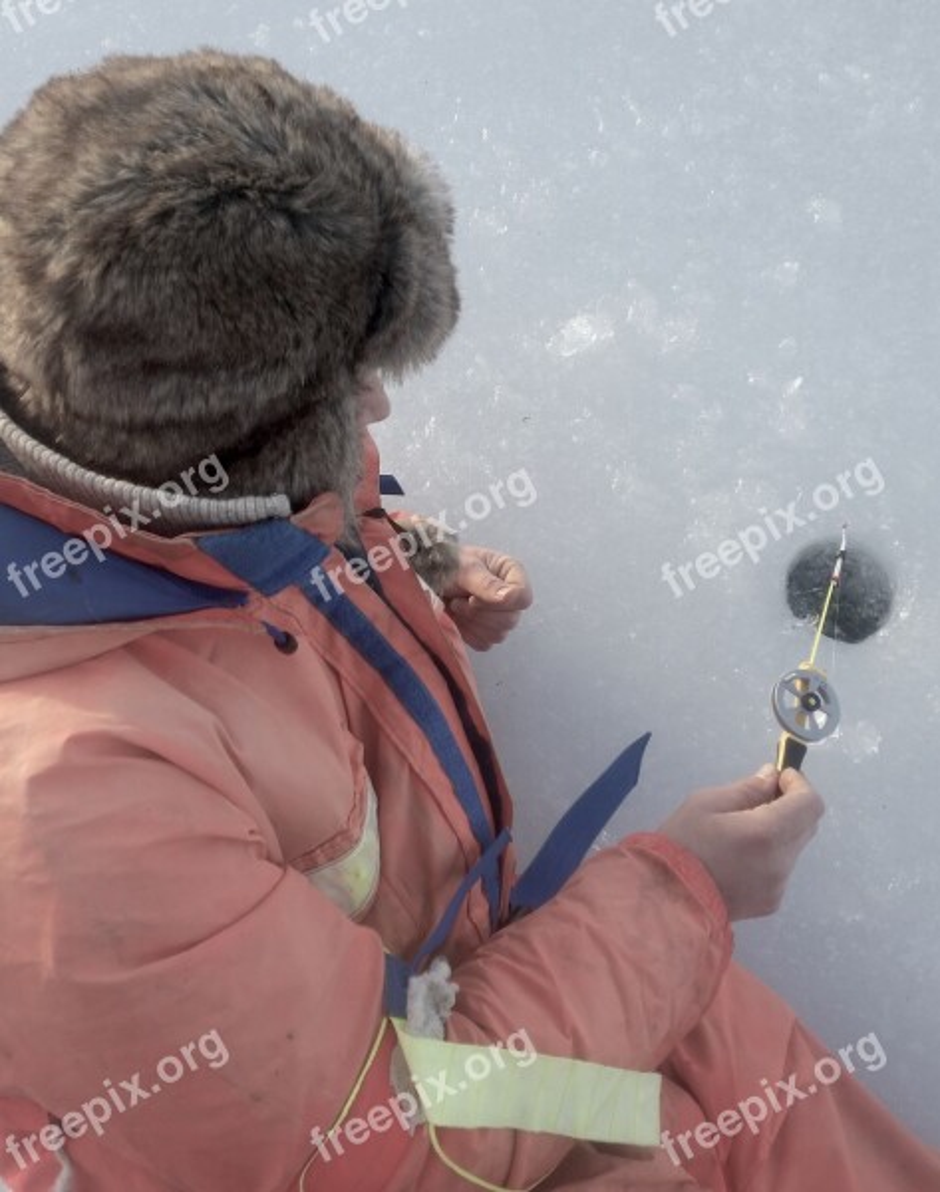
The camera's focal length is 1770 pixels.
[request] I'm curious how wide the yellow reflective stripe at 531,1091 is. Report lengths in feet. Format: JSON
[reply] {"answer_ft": 0.2}
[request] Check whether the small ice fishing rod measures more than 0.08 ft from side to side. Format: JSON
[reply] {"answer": true}
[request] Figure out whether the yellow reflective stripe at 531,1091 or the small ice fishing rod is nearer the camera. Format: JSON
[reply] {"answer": "yellow reflective stripe"}
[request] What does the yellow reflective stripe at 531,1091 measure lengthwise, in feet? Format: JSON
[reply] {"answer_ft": 0.6}
